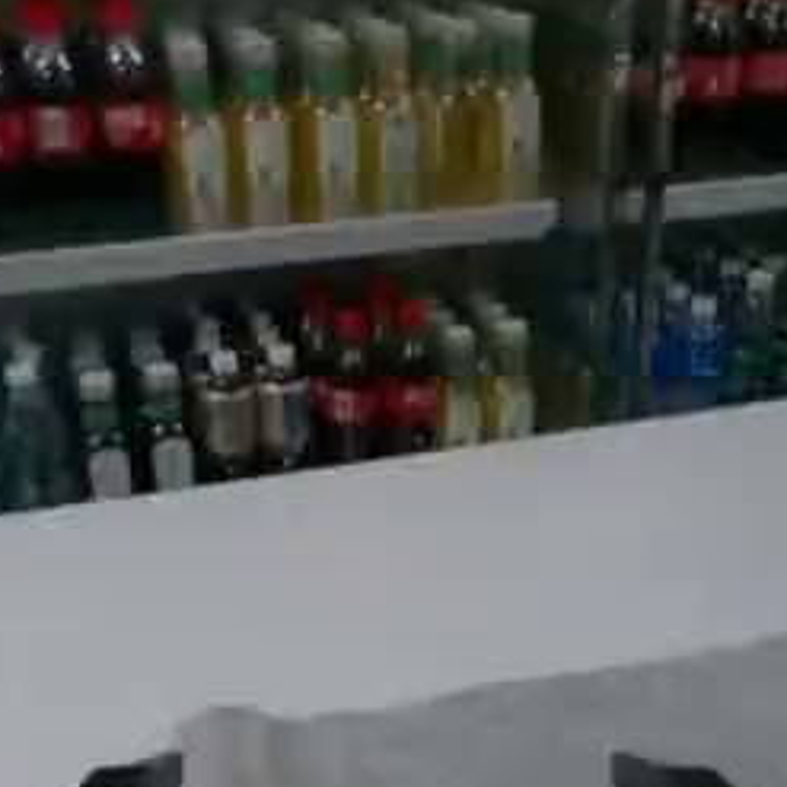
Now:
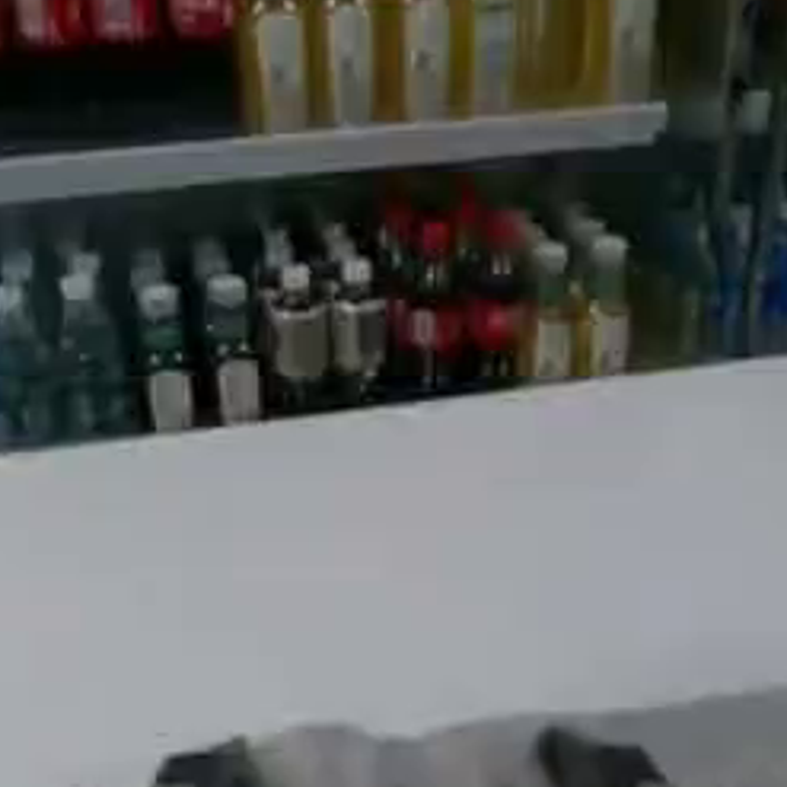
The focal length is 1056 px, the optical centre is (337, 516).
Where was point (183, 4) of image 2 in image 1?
[116, 123]
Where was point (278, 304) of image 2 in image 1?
[209, 386]
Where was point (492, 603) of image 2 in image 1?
[338, 613]
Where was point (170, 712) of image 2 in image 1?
[87, 696]
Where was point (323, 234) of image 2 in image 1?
[250, 322]
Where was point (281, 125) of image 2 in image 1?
[208, 226]
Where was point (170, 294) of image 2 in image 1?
[108, 379]
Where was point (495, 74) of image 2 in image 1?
[400, 179]
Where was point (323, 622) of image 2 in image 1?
[207, 630]
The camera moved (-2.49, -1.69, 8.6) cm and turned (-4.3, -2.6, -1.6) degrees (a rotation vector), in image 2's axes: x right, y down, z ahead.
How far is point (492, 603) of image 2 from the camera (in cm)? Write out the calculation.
Match in image 1: (338, 613)
Lens distortion: small
Without the rotation = (338, 613) rotated by (4.3, 2.6, 1.6) degrees = (384, 534)
Disparity in x = 384 - 492 = -108 px
Pixels from centre = 384 - 337 = 47 px
Depth = (focal length × move right - pixels from centre × move ahead) / disparity = (1056 × (-2.49) - 47 × 8.6) / (-108) = (-2629.44 - 404.2) / (-108) = -3033.64 / (-108) = 28.1 cm
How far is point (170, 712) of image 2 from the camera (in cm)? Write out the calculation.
Match in image 1: (87, 696)
Lens distortion: small
Without the rotation = (87, 696) rotated by (4.3, 2.6, 1.6) degrees = (136, 608)
Disparity in y = 608 - 712 = -104 px
Pixels from centre = 608 - 516 = 92 px
Depth = (focal length × move down - pixels from centre × move ahead) / disparity = (1056 × (-1.69) - 92 × 8.6) / (-104) = (-1784.64 - 791.2) / (-104) = -2575.84 / (-104) = 24.8 cm
